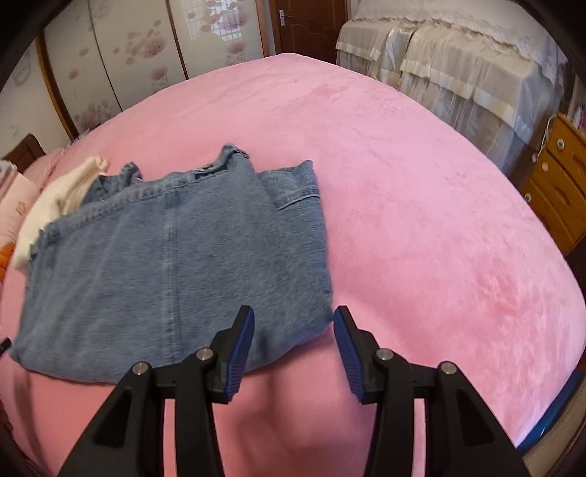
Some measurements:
| distance camera to point <162, 239> | 23cm |
| d(point <279, 371>, point <271, 273>) | 8cm |
| lens-to-point <271, 273> distance | 18cm |
| point <279, 371> camera distance | 14cm |
